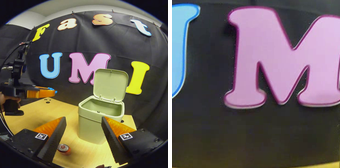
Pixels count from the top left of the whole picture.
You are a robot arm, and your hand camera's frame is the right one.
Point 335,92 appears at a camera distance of 0.505 m.
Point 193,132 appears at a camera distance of 0.507 m.
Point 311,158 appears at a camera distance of 0.566 m.
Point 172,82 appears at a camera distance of 0.457 m.
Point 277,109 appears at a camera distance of 0.509 m.
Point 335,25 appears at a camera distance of 0.467 m.
